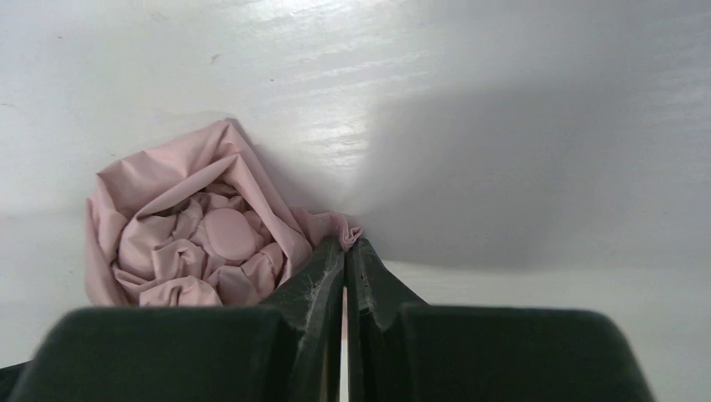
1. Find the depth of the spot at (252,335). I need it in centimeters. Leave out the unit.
3.8
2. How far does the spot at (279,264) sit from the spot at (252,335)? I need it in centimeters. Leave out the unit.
8.8
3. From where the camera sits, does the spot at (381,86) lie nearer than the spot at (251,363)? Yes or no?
No
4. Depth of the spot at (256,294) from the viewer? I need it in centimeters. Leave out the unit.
12.0
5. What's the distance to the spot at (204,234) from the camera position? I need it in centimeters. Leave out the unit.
12.0
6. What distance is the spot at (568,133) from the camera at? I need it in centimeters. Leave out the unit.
10.6
